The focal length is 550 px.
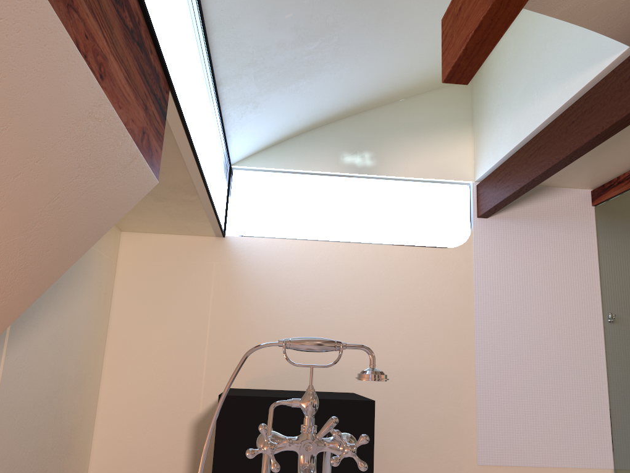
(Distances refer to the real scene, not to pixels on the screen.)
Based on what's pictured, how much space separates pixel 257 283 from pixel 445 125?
214 centimetres

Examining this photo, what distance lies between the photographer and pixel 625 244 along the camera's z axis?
13.8ft

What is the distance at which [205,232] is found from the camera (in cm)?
422

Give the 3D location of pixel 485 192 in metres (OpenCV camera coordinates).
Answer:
(1.37, -0.35, 4.42)

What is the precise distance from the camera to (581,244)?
458cm

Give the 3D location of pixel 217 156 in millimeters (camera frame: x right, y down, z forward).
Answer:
(-695, -569, 3910)

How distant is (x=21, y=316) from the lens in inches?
105

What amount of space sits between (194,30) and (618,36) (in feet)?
6.46

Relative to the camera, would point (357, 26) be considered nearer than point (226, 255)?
Yes

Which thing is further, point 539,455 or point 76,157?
point 539,455

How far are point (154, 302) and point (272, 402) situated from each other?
5.19ft

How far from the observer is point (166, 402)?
4.01m

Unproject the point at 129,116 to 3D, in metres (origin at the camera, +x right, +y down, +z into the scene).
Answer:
(-0.51, -0.33, 1.51)

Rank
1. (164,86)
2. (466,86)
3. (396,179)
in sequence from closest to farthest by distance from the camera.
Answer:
(164,86), (396,179), (466,86)

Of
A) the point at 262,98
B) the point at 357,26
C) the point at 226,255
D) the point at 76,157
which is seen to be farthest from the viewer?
the point at 226,255

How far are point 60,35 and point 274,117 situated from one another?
3.08m

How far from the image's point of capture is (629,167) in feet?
13.8

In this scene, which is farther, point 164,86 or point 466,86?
point 466,86

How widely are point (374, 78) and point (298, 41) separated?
1097mm

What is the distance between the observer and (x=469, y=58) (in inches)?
78.0

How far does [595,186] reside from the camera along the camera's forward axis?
4652 millimetres

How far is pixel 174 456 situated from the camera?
3.94m

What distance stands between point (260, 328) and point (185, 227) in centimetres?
95
